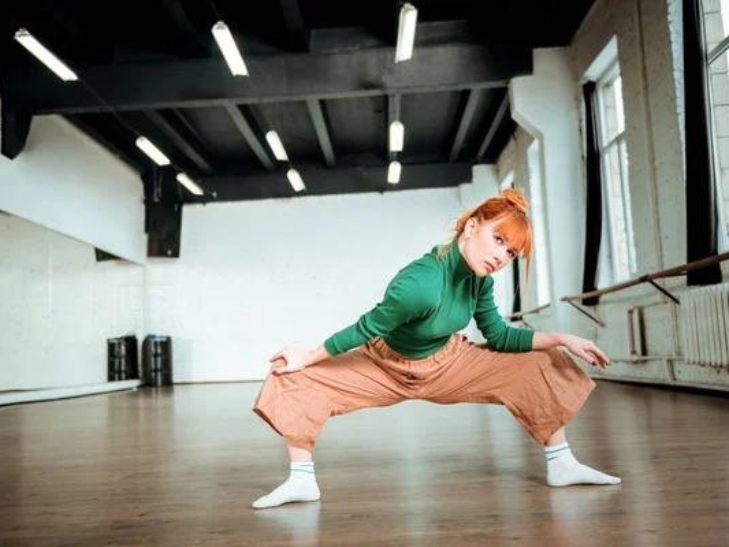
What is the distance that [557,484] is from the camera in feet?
5.77

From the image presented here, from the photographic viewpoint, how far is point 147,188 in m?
11.2

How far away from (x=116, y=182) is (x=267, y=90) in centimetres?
445

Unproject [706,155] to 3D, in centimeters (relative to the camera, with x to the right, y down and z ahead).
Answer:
(231, -80, 411)

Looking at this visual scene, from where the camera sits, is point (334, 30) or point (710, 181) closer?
point (710, 181)

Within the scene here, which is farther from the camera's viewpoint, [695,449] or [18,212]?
[18,212]

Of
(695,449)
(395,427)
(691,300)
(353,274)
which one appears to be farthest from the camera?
(353,274)

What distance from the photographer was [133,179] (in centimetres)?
1068

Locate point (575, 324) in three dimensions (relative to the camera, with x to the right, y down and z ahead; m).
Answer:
(2.44, 0.59, 7.02)

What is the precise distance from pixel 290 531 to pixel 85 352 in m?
8.91

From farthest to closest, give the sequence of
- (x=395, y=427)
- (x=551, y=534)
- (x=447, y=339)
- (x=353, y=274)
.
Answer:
1. (x=353, y=274)
2. (x=395, y=427)
3. (x=447, y=339)
4. (x=551, y=534)

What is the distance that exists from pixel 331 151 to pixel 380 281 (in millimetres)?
2669

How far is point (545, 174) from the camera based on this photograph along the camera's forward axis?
696cm

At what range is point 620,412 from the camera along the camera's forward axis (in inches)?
142

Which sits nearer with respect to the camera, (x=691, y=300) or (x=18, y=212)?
(x=691, y=300)

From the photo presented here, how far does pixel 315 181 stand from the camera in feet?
36.4

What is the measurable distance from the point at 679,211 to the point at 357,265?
23.1 ft

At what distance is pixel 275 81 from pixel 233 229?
5119mm

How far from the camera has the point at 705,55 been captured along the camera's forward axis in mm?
4217

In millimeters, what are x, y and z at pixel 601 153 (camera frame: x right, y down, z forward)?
(2490, -1260, 6392)

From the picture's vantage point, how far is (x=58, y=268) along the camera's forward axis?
27.4 ft

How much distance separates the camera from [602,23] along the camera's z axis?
6.02 metres

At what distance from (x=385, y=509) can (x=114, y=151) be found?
9363 millimetres
